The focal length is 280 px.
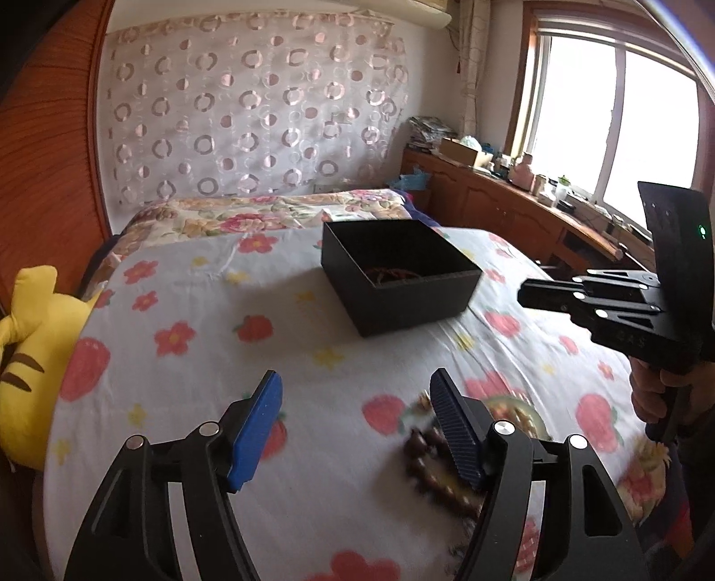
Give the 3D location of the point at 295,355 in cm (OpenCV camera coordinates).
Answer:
(-5.0, 4.2, 21.6)

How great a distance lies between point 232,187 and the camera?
173.9 cm

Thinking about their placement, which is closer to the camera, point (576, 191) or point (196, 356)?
point (196, 356)

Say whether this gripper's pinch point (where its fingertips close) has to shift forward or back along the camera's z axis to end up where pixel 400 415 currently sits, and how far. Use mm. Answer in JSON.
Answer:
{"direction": "forward", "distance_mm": 55}

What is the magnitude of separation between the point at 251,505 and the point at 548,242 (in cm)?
149.8

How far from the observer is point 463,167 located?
1543mm

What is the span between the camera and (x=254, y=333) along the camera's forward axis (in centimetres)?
22.8

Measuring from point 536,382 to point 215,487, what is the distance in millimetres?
269

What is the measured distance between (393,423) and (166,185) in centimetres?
213.0

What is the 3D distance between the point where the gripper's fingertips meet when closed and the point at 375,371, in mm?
87

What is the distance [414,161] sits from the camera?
77.24 inches

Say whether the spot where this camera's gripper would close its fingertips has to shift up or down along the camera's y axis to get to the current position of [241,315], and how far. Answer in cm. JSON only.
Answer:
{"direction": "up", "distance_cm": 2.4}

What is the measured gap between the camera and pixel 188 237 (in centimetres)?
86.4

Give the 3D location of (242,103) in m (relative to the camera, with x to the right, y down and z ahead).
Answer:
(-0.771, -1.353, 1.372)

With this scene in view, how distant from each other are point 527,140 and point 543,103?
0.355 meters

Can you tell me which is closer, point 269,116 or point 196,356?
point 196,356

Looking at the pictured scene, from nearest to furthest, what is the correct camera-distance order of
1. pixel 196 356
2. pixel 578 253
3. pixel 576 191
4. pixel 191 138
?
1. pixel 196 356
2. pixel 578 253
3. pixel 576 191
4. pixel 191 138

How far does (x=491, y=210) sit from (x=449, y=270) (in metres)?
1.424

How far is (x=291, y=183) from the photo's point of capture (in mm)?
1910

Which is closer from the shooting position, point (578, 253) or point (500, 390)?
point (500, 390)

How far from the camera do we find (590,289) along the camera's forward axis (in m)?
0.153

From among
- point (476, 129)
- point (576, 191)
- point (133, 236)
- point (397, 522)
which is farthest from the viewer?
point (476, 129)

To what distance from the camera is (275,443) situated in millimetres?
156

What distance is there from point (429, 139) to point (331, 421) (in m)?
2.207

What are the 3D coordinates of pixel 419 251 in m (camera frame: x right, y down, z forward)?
(0.079, -0.066, 0.337)

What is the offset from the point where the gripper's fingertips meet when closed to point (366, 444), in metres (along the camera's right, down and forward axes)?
(0.007, 0.058, 0.034)

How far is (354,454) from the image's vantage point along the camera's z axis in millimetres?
158
